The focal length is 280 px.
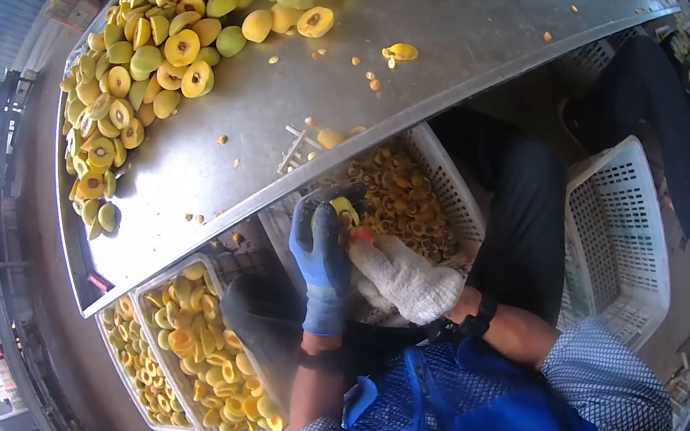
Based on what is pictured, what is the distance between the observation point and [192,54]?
376mm

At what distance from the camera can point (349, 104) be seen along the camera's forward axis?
1.219 ft

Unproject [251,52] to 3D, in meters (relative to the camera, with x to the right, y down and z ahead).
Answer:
(-0.161, -0.294, 0.415)

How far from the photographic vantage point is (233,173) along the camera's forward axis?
40.7cm

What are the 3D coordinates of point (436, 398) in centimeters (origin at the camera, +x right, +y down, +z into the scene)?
(10.0, 19.1, 23.4)

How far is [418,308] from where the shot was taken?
0.954ft

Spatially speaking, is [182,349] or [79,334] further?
[79,334]

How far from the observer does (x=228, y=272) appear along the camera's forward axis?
1.992 feet

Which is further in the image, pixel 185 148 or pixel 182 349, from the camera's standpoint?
pixel 182 349

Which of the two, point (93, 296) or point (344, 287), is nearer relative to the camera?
point (344, 287)

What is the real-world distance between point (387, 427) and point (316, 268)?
0.629 feet

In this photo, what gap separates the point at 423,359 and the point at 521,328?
0.131 meters

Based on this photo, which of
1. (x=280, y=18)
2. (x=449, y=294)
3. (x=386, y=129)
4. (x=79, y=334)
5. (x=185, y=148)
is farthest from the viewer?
(x=79, y=334)

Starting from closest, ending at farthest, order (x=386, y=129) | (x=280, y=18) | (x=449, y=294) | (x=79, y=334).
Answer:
(x=449, y=294) < (x=386, y=129) < (x=280, y=18) < (x=79, y=334)

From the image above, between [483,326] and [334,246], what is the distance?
0.206 metres

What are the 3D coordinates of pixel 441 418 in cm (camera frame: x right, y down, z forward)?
(9.7, 19.3, 20.2)

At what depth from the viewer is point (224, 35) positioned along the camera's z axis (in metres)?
0.392

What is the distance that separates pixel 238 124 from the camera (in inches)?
16.04

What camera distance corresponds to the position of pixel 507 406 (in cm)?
17.4

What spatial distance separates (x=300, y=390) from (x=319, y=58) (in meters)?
0.478

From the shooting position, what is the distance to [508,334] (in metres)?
0.279

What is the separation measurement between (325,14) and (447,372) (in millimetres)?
521

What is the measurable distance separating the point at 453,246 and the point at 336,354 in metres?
0.445
